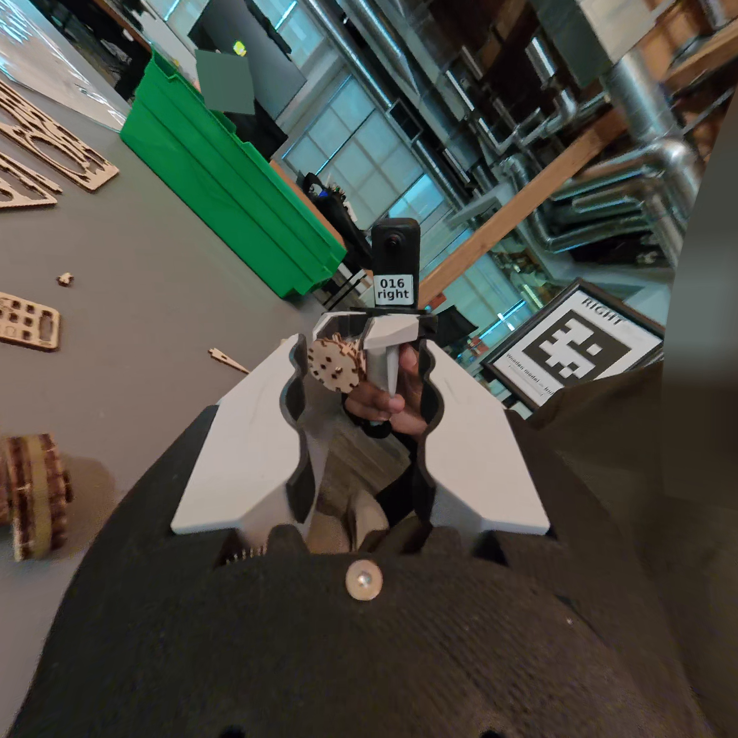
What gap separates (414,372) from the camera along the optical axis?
0.26 metres

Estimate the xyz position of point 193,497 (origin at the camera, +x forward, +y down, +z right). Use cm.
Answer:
(6.7, 2.8, -3.8)

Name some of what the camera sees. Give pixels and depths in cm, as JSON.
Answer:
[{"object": "framed black-and-white marker sign", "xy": [575, 347], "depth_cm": 71.0}, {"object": "grey table", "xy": [152, 255], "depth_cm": 25.5}, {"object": "slanting wooden beam", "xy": [508, 216], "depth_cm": 256.8}, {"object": "long green bin", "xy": [223, 175], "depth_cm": 37.8}]

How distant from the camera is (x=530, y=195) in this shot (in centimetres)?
251.5

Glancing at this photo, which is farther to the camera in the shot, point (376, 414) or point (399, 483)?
point (399, 483)

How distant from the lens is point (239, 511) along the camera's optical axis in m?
0.06

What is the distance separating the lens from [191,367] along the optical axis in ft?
0.67

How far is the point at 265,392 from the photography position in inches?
3.83

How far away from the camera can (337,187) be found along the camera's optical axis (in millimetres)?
2368

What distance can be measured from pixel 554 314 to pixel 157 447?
32.91 inches

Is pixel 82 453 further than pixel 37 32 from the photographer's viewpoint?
No

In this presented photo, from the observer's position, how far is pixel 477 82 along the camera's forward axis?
140.41 inches

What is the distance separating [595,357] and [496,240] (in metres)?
2.29

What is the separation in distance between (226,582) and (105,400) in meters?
0.14

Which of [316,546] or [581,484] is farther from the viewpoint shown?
[316,546]

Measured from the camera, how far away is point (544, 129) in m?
2.60

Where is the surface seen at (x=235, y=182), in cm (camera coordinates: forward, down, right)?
(37.9, -22.8, -16.4)

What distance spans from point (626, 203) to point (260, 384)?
3.48 m
